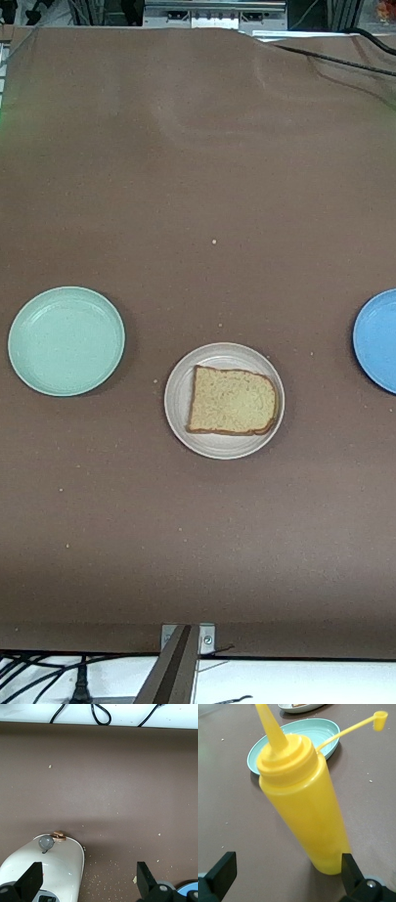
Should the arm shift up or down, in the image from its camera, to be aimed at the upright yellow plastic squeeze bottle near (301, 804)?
Up
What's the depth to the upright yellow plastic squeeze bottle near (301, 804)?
About 11.7 cm
